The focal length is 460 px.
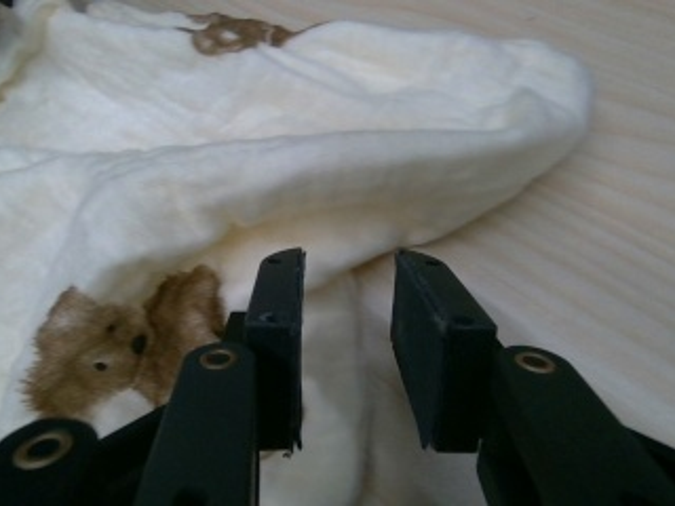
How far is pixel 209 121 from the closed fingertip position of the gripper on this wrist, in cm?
6.5

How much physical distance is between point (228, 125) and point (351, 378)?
0.082 m

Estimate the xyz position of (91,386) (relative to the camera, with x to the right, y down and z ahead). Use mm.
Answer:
(-50, 27, 89)

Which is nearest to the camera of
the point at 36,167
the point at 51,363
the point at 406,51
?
the point at 51,363

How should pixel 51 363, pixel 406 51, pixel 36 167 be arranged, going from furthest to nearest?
pixel 406 51, pixel 36 167, pixel 51 363

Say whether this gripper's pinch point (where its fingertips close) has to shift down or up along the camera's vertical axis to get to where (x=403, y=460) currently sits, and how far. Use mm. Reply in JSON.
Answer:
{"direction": "down", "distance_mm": 43}

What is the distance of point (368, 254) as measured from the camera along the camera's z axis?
0.110 m

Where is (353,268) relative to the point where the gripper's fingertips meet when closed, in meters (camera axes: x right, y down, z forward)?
(0.003, -0.003, 0.000)

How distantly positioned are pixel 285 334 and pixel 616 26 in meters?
0.173

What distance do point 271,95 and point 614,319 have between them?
0.110 metres

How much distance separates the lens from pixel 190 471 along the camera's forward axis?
0.048 m

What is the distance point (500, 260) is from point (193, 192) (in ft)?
0.282

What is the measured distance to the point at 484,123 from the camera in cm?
11.3

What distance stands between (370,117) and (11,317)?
103 millimetres

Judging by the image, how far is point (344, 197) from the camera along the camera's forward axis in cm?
9.9

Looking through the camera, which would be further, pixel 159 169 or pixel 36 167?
pixel 36 167

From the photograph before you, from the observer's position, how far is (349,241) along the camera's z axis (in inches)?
4.21

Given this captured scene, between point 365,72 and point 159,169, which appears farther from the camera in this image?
point 365,72

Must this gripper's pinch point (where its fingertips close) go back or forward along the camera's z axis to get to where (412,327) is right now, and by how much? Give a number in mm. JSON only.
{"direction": "back", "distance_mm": 28}

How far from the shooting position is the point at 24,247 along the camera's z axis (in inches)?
4.19

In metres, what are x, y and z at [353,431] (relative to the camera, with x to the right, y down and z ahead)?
(0.003, 0.037, 0.095)

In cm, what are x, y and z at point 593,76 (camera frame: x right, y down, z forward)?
(8.6, -5.9, 15.9)

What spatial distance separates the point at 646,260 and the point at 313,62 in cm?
10.8

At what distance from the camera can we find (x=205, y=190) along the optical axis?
93 mm

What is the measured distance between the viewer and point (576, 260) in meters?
0.131

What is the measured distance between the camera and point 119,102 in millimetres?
152

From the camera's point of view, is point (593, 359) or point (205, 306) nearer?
point (205, 306)
